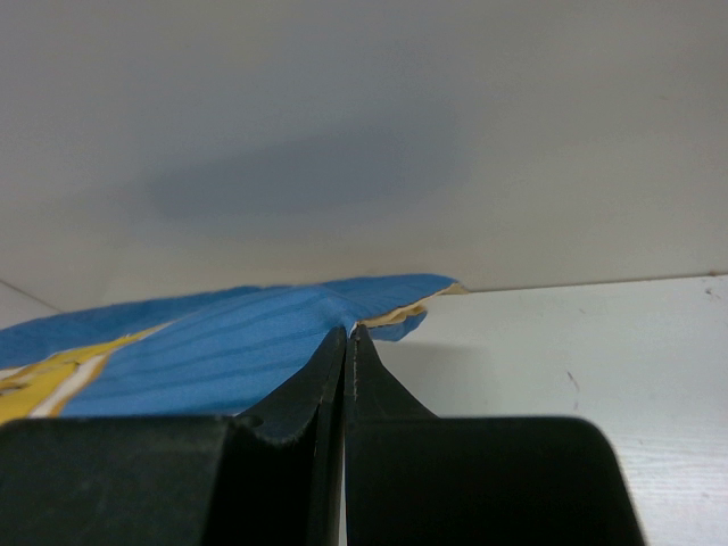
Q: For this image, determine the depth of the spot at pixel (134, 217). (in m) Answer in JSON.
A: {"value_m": 0.557}
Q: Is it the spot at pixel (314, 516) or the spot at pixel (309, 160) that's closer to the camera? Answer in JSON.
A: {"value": "spot at pixel (314, 516)"}
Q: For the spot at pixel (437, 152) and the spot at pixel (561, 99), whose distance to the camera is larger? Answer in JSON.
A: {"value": "spot at pixel (437, 152)"}
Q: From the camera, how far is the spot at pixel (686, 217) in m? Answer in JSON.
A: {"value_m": 0.438}
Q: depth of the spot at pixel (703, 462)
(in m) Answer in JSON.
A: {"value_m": 0.403}
